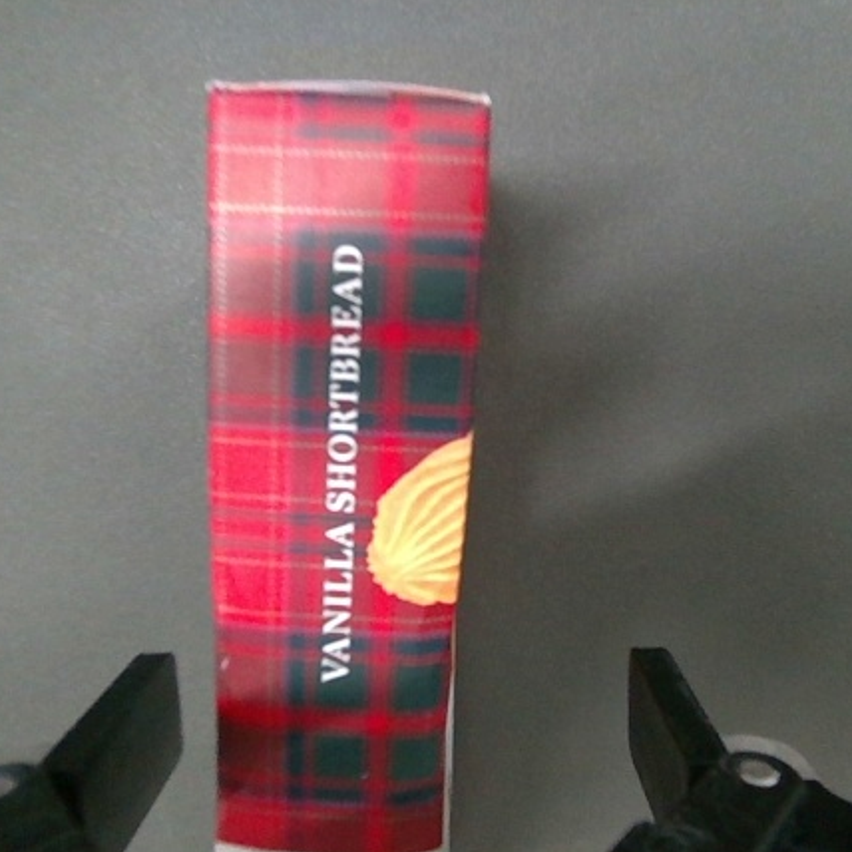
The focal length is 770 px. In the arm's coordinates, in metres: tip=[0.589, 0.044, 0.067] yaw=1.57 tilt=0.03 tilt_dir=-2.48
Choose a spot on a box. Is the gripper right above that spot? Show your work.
Box: pixel (349, 500)
Going straight down, the gripper lands at: (398, 655)
Offset right in the picture ~ -0.003 m
Offset up in the picture ~ 0.045 m
Picture right, in the arm's axes = (cos(yaw), sin(yaw)) = (cos(1.57), sin(1.57)) = (0.001, 1.000)
Picture up, in the arm's axes = (-sin(yaw), cos(yaw)) = (-1.000, 0.001)
Move = offset right * picture right + offset up * picture up = -0.003 * (0.001, 1.000) + 0.045 * (-1.000, 0.001) = (-0.045, -0.003) m
Target = tip + move = (0.589, 0.044) + (-0.045, -0.003) = (0.544, 0.041) m
Length of the move = sqrt((-0.045)**2 + (-0.003)**2) = 0.045 m
Lined up (within 0.02 m)? 0.045 >= 0.02, so no
